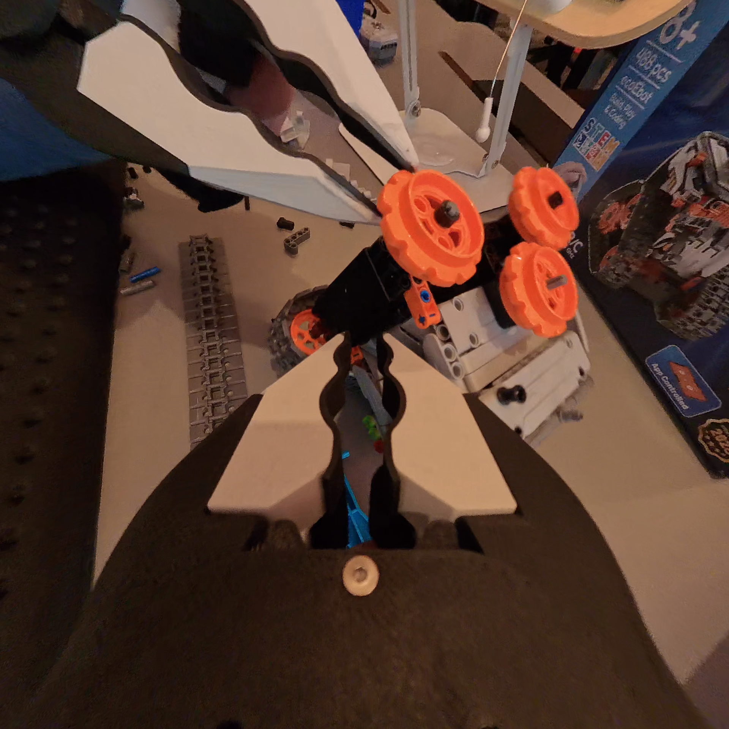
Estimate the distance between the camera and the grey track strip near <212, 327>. 24.6 centimeters
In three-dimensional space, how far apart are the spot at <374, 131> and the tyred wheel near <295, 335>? 11.0 centimeters
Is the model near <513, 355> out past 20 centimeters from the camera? No
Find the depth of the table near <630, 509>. 21.0 centimeters
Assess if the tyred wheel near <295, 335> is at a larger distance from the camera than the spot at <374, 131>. Yes
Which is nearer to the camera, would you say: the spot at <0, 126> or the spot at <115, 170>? The spot at <0, 126>
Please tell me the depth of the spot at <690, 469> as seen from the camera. 22.8 centimeters
